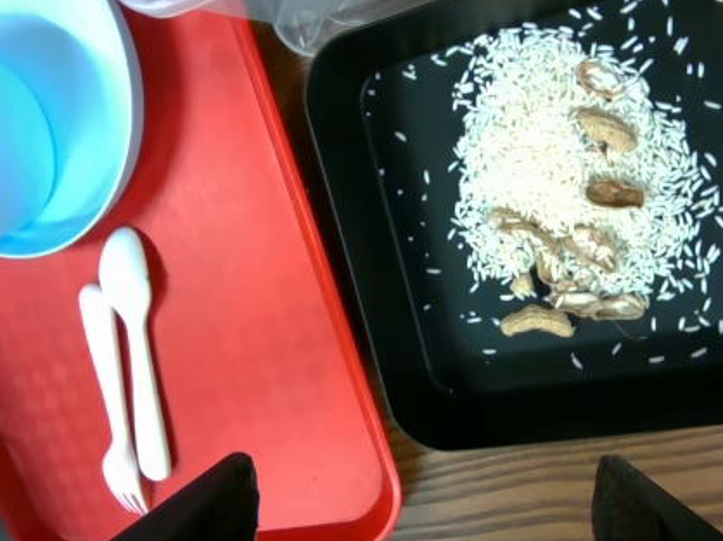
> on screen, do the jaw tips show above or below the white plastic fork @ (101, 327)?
Below
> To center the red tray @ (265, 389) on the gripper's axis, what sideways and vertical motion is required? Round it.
Left by 4 in / down by 5 in
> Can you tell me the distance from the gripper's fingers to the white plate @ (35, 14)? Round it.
13 in
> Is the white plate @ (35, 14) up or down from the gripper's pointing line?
Up
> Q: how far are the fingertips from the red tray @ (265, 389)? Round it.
10 in
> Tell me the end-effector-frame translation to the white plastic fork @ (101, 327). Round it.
Left by 8 in / down by 4 in / forward by 8 in
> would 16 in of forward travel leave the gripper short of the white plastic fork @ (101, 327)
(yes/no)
No
